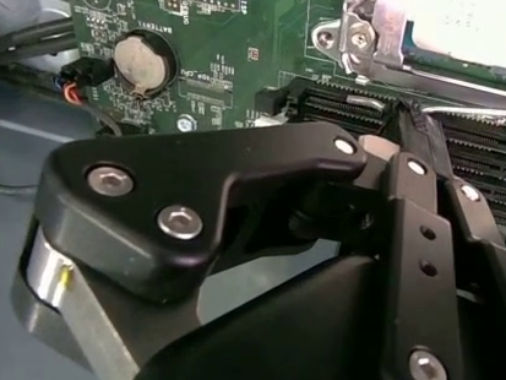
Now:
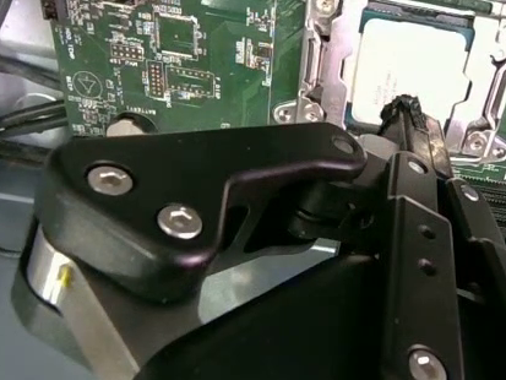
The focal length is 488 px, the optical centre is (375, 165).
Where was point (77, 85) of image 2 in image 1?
out of view
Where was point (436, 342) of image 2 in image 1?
on the gripper
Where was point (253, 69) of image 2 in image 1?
out of view
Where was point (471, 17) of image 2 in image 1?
out of view
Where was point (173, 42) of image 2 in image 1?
out of view
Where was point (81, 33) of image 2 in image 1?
out of view
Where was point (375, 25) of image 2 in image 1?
out of view
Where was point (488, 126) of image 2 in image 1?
out of view
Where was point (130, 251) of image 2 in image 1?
on the gripper
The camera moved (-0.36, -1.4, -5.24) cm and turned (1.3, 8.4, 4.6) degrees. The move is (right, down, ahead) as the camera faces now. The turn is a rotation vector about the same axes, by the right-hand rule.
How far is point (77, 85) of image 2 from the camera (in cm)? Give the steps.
In image 1: out of view, so can't triangulate
Estimated depth ~ 20.7 cm
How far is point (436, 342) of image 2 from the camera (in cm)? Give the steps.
In image 1: it moves with the camera, so can't triangulate
Estimated depth ~ 6.9 cm
